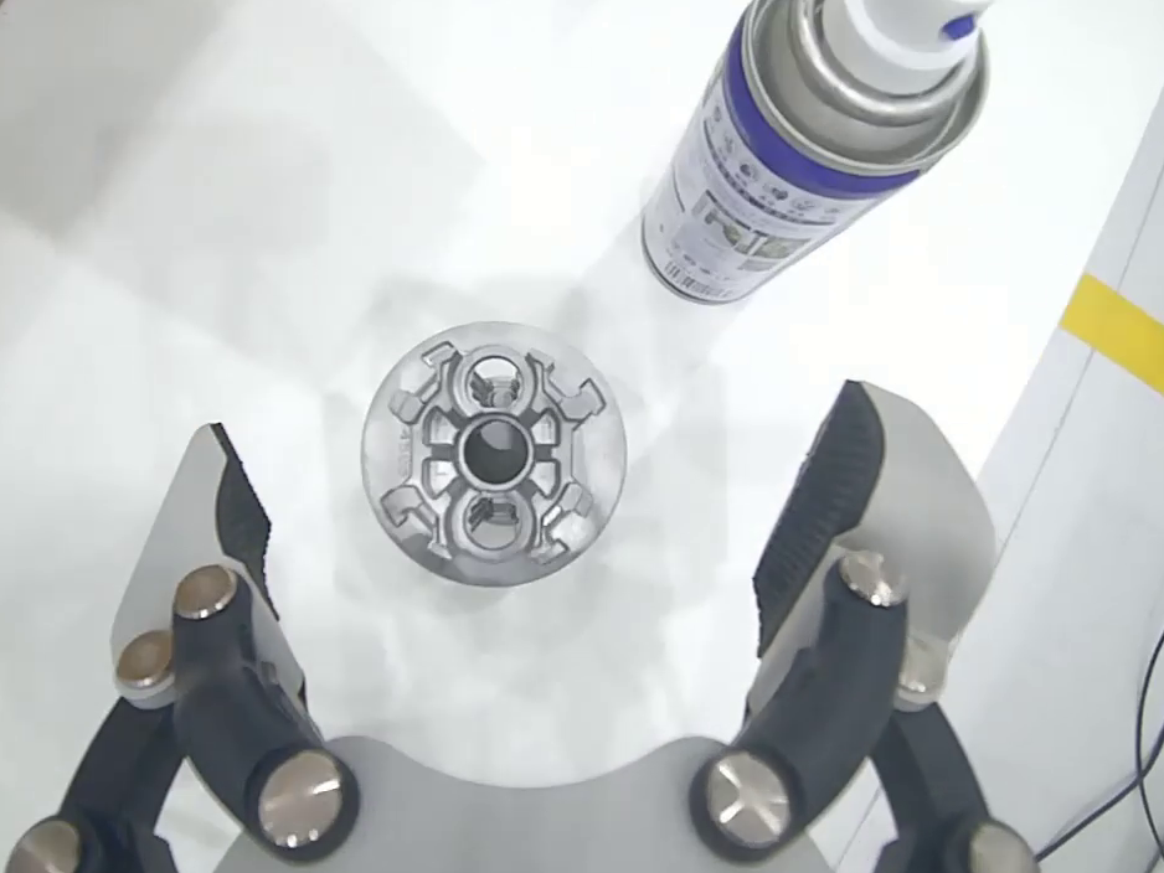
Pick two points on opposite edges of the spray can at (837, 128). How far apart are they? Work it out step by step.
Actual size: about 4.2 cm
Edges: (748, 5), (888, 198)
Apparent size = sqrt((888 - 748)^2 + (198 - 5)^2) = 238 px
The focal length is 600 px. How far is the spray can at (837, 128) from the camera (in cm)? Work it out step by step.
Depth = focal length * actual size / apparent size = 600 * 4.2 / 238 = 10.6 cm
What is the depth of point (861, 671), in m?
0.067
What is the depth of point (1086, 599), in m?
0.752
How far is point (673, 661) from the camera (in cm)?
18.0
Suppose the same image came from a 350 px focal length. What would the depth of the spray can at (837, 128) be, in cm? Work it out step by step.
Depth = focal length * actual size / apparent size = 350 * 4.2 / 238 = 6.2 cm
